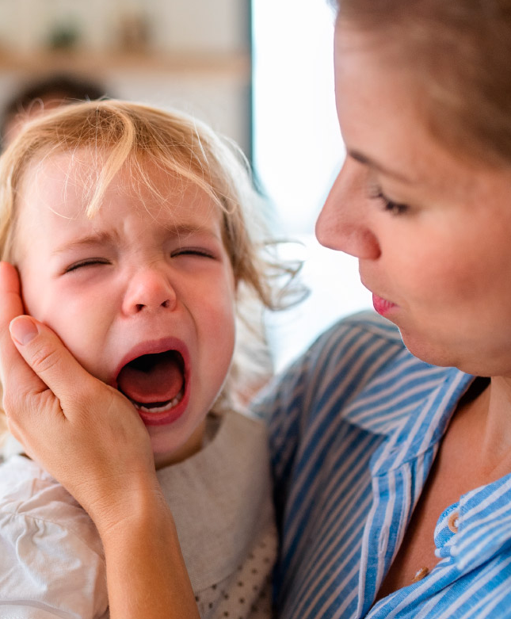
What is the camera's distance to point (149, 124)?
1134 millimetres

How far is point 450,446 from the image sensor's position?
103 cm

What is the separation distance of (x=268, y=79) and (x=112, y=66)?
2.85 ft

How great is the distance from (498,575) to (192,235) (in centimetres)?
63

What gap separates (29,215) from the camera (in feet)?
3.56

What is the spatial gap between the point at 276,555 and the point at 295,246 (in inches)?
27.1

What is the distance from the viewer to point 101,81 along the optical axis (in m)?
3.70

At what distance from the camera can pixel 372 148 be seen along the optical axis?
744mm

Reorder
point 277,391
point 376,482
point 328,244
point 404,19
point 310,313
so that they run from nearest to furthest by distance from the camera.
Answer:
1. point 404,19
2. point 328,244
3. point 376,482
4. point 277,391
5. point 310,313

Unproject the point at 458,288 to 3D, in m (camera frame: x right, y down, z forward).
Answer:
(0.21, -0.02, 0.74)

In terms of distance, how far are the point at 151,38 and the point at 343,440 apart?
3095 millimetres

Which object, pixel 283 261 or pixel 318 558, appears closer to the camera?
pixel 318 558

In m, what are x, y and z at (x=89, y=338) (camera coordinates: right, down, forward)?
(-0.23, 0.04, 0.99)

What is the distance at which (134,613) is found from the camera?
30.7 inches

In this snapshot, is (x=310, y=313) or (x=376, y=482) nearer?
(x=376, y=482)

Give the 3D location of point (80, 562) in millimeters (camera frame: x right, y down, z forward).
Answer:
(-223, 322, 898)

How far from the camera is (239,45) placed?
12.7 feet

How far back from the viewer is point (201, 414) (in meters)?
1.08

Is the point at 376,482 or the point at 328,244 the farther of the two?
the point at 376,482

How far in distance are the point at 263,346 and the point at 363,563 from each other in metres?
0.80

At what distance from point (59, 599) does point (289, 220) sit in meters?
3.05

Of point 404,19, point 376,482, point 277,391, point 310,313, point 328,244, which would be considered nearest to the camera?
point 404,19

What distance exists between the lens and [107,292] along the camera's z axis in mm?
1001
